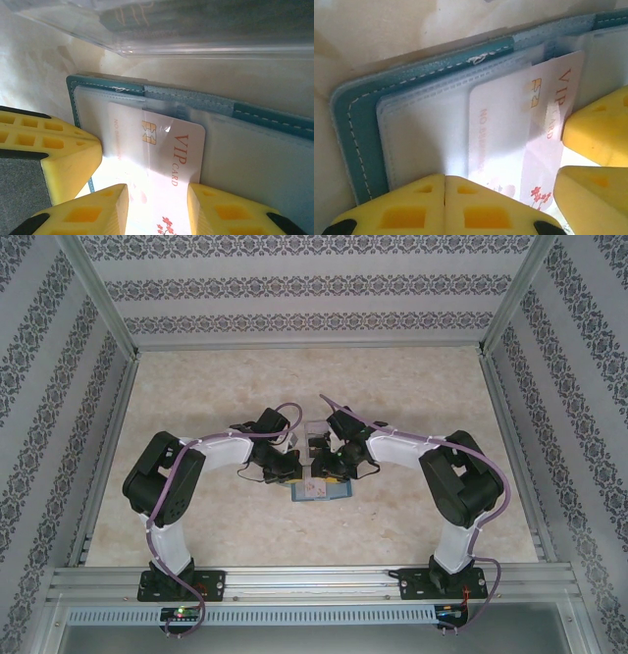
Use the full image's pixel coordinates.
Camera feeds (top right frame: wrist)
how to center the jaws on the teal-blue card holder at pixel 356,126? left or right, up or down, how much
left: 22 millimetres / up: 32 millimetres

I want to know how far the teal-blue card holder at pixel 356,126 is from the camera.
about 69 millimetres

